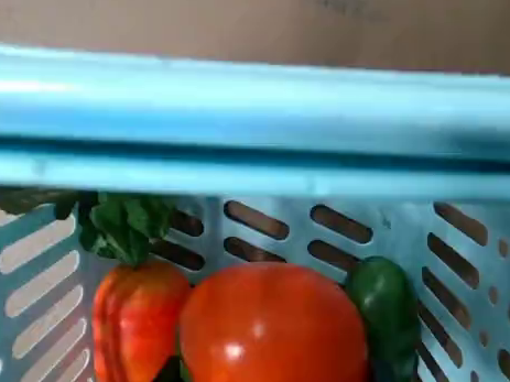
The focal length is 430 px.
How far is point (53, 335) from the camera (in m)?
0.171
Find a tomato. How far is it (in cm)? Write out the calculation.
Location: (274, 345)
Edges: (190, 373), (367, 373)
Size in pixels = 367 - 190 = 177 px
True size: about 5.5 cm
Distance = focal length * true size / size in pixels = 430 * 5.5 / 177 = 13.4 cm
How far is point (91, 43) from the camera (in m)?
0.174
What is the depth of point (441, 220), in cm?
17.9
